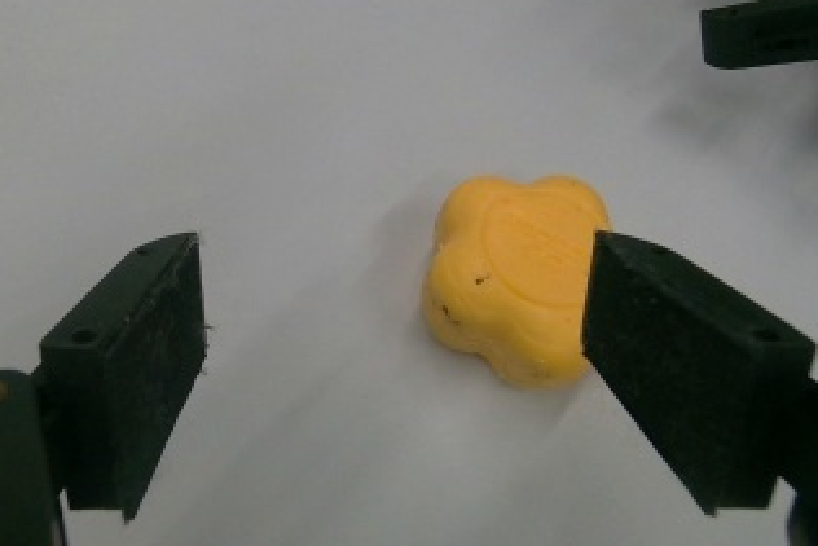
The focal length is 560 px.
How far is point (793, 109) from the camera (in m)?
0.241
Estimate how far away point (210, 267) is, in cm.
18.7
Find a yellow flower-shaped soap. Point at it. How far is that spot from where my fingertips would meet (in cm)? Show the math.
Where the fingertips would meet: at (384, 273), depth ≈ 11.4 cm
Yellow flower-shaped soap: at (506, 280), depth ≈ 15.1 cm
Ahead = object depth - fingertip depth = 15.1 - 11.4 = 3.7 cm
Right of the fingertips ≈ 3.6 cm
Down from the fingertips ≈ 0.5 cm
Straight-line distance = √(ahead² + right² + down²) = √(3.7² + 3.6² + 0.5²) = 5.2 cm
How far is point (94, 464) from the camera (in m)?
0.069
